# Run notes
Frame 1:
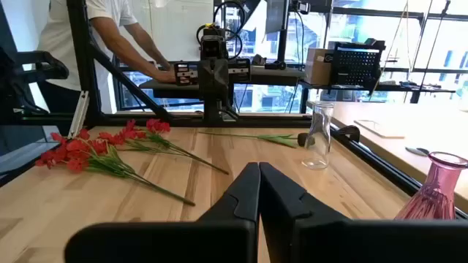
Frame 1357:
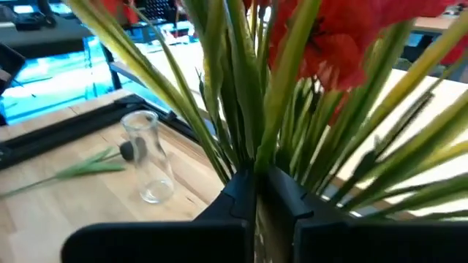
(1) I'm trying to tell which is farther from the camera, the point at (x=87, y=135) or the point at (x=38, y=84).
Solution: The point at (x=38, y=84).
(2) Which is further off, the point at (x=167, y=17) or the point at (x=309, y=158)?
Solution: The point at (x=167, y=17).
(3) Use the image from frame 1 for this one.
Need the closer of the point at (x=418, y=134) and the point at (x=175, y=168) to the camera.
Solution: The point at (x=175, y=168).
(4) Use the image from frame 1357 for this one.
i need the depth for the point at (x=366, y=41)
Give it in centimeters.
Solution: 10 centimetres.
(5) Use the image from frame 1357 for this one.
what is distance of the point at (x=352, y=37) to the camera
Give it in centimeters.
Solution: 10 centimetres.
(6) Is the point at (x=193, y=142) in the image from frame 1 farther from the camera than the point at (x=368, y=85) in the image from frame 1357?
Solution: Yes.
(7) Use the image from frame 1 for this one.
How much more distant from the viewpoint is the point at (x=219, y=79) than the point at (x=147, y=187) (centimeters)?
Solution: 11 centimetres.
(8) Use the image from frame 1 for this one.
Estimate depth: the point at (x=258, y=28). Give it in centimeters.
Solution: 310 centimetres.
